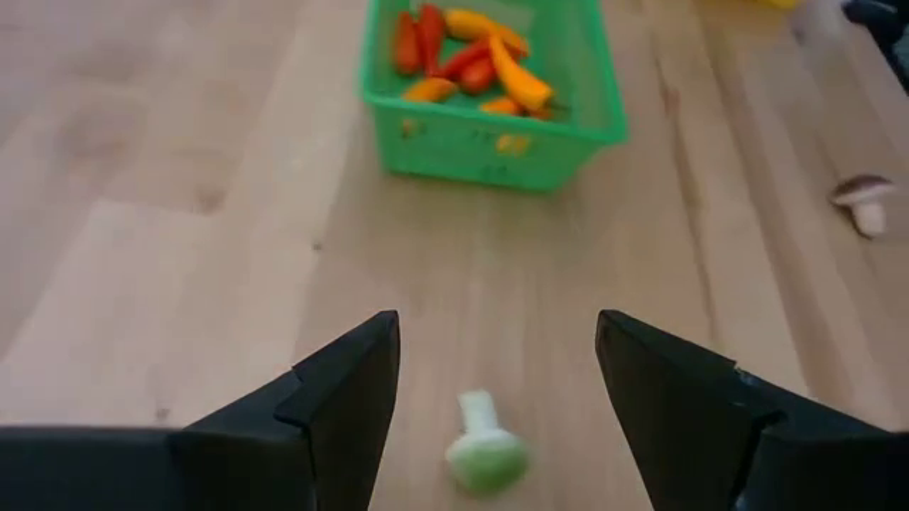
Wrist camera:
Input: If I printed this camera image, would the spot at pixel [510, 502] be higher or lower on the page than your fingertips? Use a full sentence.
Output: In the camera image, the spot at pixel [510, 502] appears lower than the fingertips.
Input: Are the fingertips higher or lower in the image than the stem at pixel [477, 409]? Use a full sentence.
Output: The fingertips are higher in the image.
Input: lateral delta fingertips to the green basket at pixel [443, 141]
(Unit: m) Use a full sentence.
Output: To be in line with the green basket at pixel [443, 141], the fingertips should slide 0.017 m to the left.
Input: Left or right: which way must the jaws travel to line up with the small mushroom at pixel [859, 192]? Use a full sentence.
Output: With respect to the fingers, the small mushroom at pixel [859, 192] is located on the right.
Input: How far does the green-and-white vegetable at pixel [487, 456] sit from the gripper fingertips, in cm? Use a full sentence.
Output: The gap from the gripper tips to the green-and-white vegetable at pixel [487, 456] is around 6.1 cm.
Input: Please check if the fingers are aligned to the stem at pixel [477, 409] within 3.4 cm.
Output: No
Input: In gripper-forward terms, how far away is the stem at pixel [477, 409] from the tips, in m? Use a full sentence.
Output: The approach depth from the fingertips to the stem at pixel [477, 409] is about 0.046 m.
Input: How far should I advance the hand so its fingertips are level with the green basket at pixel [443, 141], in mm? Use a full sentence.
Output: The gripper's remaining advance to be level with the green basket at pixel [443, 141] is 105 mm.
